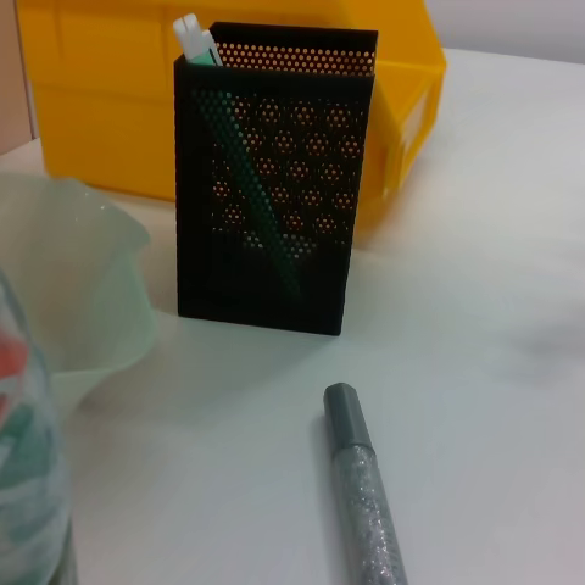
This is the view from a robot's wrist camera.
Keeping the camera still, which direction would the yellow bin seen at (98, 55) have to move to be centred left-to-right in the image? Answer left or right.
right

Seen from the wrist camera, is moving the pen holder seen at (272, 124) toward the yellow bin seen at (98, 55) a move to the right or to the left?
left

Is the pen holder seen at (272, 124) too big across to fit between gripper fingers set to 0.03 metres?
yes

